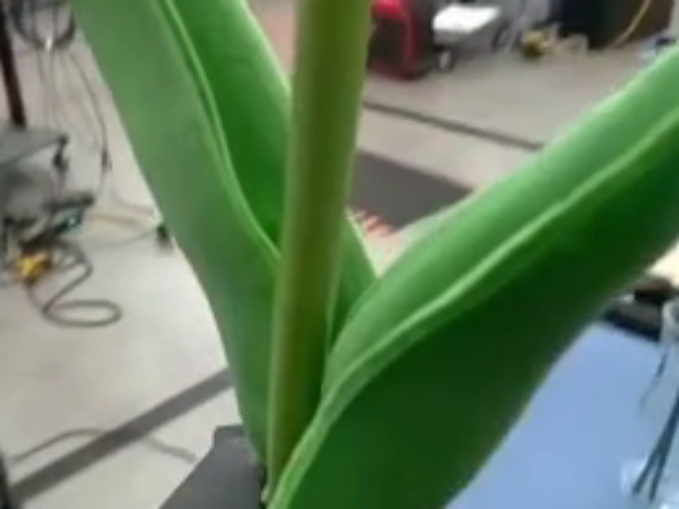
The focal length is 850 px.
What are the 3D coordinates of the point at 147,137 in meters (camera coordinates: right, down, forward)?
(-0.020, -0.012, 0.084)

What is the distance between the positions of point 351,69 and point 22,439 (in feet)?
6.780

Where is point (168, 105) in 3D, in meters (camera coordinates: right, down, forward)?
(-0.017, -0.014, 0.082)

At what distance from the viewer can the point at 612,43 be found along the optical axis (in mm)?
4525

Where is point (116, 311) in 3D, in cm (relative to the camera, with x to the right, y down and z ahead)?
(-66.7, 17.0, 244.4)

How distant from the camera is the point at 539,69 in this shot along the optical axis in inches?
169.07

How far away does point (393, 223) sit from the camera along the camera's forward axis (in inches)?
114.98

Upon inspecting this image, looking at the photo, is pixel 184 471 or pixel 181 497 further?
pixel 184 471

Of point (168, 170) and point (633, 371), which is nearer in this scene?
point (168, 170)

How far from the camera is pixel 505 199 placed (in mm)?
68

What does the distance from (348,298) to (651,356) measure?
2.456 ft

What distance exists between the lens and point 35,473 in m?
1.830

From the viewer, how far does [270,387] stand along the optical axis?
8.6cm

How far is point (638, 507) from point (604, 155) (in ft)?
2.003

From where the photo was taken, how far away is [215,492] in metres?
0.083

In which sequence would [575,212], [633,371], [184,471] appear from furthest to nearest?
[184,471], [633,371], [575,212]

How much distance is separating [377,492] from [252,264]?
0.083 ft

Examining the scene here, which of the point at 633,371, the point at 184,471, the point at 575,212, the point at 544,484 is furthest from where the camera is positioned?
the point at 184,471

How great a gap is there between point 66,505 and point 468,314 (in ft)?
6.136

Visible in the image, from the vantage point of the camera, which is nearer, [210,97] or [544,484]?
[210,97]

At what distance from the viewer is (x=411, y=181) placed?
3.218 m

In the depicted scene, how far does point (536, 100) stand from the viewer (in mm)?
3928

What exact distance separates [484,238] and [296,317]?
18 mm
